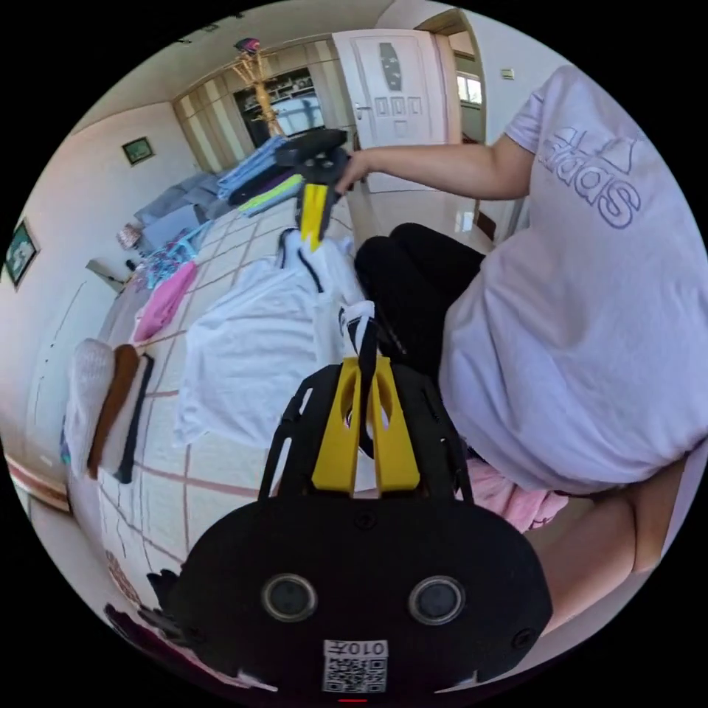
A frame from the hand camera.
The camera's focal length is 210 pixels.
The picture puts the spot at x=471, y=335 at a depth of 0.267 m.
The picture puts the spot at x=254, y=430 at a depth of 0.310 m.
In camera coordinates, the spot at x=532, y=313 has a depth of 0.182 m.
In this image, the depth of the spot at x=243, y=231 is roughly 0.723 m.
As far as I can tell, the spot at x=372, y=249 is 0.530 m from the camera.
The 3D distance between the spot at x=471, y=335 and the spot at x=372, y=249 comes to 0.400 m.
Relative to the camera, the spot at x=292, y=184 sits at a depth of 0.748 m.
